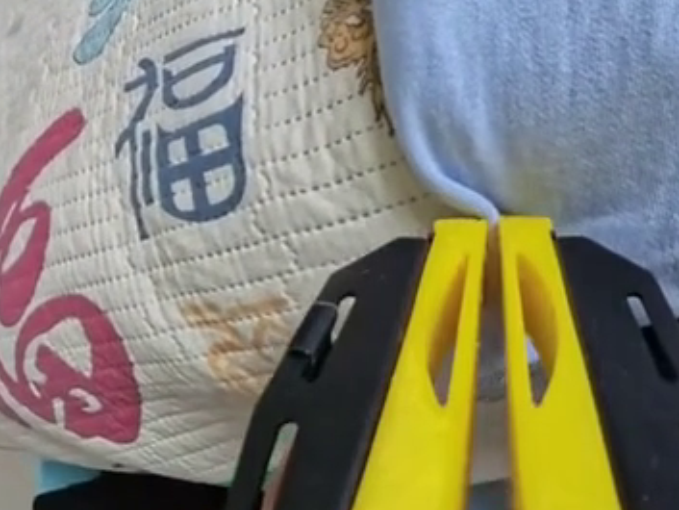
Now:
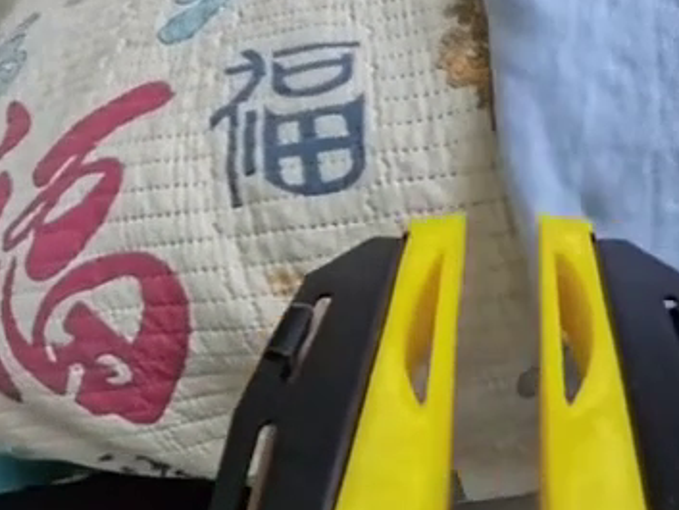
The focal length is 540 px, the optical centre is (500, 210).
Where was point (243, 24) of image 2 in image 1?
[141, 28]
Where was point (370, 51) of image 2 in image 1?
[254, 36]
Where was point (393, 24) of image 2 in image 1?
out of view
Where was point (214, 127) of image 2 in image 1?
[119, 154]
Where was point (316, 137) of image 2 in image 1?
[201, 154]
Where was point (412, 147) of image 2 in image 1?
[291, 153]
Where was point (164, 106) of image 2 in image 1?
[78, 138]
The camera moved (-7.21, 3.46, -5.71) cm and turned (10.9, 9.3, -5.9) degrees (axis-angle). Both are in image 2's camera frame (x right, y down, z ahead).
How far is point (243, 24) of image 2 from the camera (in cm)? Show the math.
Same point in image 1: (141, 28)
Lens distortion: too large to triangulate
Depth ≈ 28.1 cm
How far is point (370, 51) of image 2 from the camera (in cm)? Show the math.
Same point in image 1: (254, 36)
Lens distortion: too large to triangulate
Depth ≈ 27.0 cm
